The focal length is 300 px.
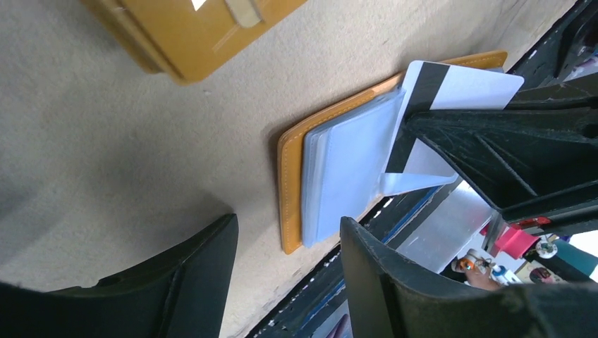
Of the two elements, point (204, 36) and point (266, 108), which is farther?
point (266, 108)

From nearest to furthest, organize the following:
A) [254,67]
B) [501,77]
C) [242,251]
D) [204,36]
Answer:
[204,36]
[254,67]
[501,77]
[242,251]

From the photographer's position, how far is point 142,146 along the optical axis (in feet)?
0.327

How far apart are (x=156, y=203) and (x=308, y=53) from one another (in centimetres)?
8.3

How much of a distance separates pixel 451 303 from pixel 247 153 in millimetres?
102

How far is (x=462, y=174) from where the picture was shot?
7.05 inches

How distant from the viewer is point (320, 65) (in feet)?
0.415

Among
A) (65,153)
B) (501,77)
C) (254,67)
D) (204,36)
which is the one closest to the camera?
(204,36)

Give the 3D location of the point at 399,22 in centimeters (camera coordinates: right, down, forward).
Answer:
(4.4, -6.9, 14.0)

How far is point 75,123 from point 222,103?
44 mm

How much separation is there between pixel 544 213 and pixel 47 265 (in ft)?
0.740

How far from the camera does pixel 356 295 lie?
0.324 ft

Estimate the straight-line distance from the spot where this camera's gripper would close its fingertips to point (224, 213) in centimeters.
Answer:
3.0

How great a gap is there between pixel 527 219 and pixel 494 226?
0.712 m

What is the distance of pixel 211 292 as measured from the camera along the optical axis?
102 millimetres

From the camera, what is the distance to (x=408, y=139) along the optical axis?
18.4 cm

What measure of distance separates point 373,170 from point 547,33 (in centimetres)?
22.3

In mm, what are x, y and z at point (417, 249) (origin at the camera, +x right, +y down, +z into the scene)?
(155, 106, 412)

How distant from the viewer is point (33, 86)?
0.074 m

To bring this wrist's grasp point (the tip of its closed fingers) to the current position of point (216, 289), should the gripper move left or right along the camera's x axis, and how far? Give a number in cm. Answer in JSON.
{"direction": "left", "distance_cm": 2.3}

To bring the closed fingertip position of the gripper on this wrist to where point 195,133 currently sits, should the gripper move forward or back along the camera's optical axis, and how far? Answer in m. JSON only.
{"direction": "back", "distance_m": 0.039}

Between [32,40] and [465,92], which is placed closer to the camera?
[32,40]

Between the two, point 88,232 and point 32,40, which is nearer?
point 32,40

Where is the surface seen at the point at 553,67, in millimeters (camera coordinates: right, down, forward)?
(254, -106, 305)

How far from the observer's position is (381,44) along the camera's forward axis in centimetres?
14.1

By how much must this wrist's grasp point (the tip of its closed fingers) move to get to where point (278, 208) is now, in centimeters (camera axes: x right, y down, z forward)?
(-0.6, -0.4, 2.1)

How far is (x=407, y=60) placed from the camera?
6.31 inches
